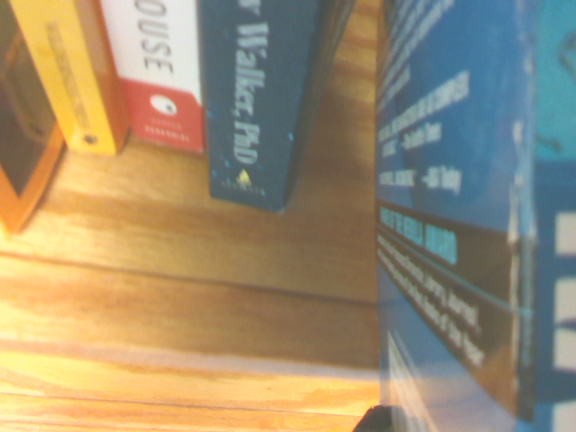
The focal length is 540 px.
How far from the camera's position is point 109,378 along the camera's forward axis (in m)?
0.435

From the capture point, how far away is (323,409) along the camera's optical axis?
491 millimetres

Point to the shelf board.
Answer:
[180, 296]

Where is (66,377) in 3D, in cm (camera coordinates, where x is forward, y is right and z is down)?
(42.4, -17.1, 12.9)

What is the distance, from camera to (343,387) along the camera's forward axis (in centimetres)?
50.6

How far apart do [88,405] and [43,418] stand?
0.032 m

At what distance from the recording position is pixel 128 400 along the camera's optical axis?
436 millimetres

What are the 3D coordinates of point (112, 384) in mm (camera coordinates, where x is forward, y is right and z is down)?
(435, -139, 138)

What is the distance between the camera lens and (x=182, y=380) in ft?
1.495

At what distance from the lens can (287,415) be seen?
0.477 metres

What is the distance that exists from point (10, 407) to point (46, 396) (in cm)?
2.5

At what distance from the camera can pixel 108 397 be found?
43.1 centimetres

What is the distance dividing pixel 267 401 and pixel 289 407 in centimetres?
2.1

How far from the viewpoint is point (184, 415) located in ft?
1.464
